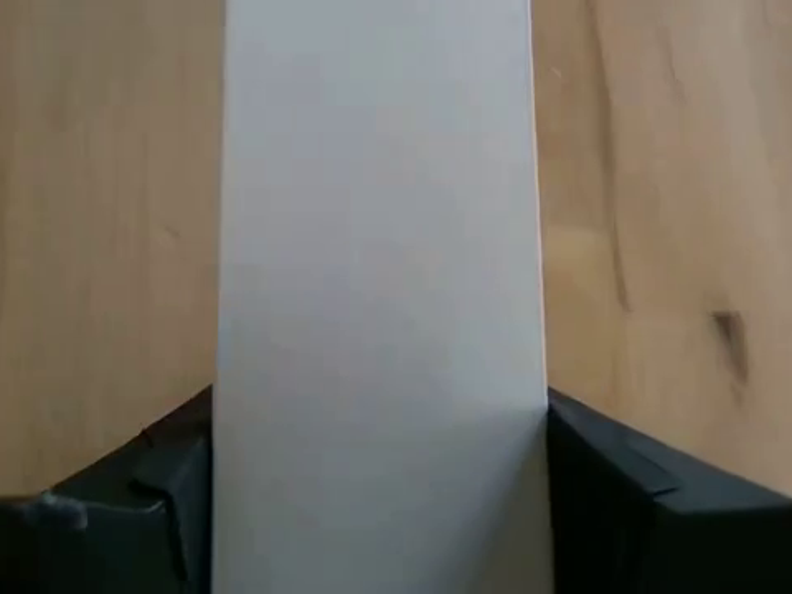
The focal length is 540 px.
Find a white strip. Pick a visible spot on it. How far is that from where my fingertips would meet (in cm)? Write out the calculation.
Where the fingertips would meet: at (375, 389), depth ≈ 10.9 cm
White strip: at (383, 401), depth ≈ 7.4 cm
Forward = object depth - fingertip depth = 7.4 - 10.9 = -3.5 cm
Right of the fingertips ≈ -0.2 cm
Down from the fingertips ≈ -0.4 cm
Total distance = sqrt(forward^2 + right^2 + down^2) = sqrt((-3.5)^2 + (-0.2)^2 + (-0.4)^2) = 3.5 cm
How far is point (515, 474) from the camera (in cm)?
7.5
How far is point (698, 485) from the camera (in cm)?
6.1
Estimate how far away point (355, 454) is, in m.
0.073
